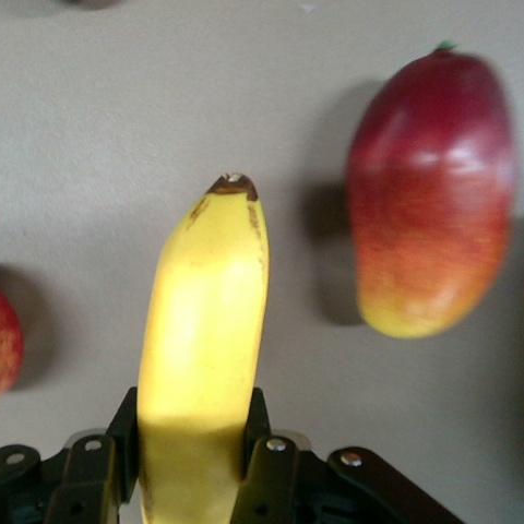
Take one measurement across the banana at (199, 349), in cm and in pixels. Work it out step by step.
Actual span ≈ 3.6 cm
Opposite edges: (144, 342), (257, 357)
Apparent span = sqrt((257 - 144)^2 + (357 - 342)^2) = 114 px
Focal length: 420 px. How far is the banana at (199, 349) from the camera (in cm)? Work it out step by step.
Depth = focal length * actual span / apparent span = 420 * 3.6 / 114 = 13.3 cm
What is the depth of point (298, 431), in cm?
24.1
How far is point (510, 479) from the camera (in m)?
0.243
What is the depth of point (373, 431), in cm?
24.0
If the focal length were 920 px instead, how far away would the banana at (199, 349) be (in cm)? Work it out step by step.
Depth = focal length * actual span / apparent span = 920 * 3.6 / 114 = 29.1 cm
